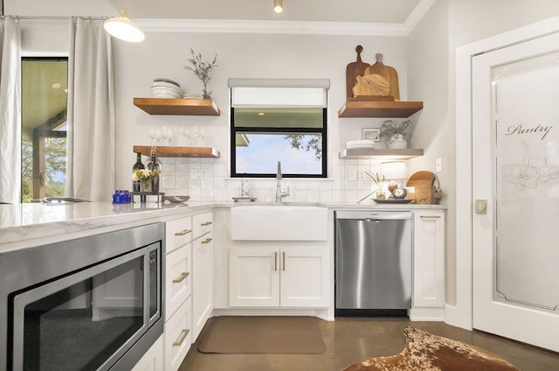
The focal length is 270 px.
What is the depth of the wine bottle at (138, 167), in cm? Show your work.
Edge pixels: (140, 152), (133, 191)
True span ~ 28.4 cm
Apparent span = sqrt((140 - 133)**2 + (191 - 152)**2) = 40 px
Distance from the camera = focal length * true span / apparent span = 270 * 28.4 / 40 = 191.7 cm
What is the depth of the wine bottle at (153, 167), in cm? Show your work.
Edge pixels: (151, 151), (159, 191)
True span ~ 29.1 cm
Apparent span = sqrt((159 - 151)**2 + (191 - 151)**2) = 41 px
Distance from the camera = focal length * true span / apparent span = 270 * 29.1 / 41 = 191.6 cm
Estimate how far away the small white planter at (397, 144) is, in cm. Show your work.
Edge pixels: (388, 145), (407, 144)
True span ~ 19.0 cm
Apparent span = sqrt((407 - 388)**2 + (145 - 144)**2) = 19 px
Distance from the camera = focal length * true span / apparent span = 270 * 19.0 / 19 = 270.0 cm
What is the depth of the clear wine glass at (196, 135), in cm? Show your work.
Edge pixels: (197, 125), (197, 146)
True span ~ 20.9 cm
Apparent span = 146 - 125 = 21 px
Distance from the camera = focal length * true span / apparent span = 270 * 20.9 / 21 = 268.7 cm
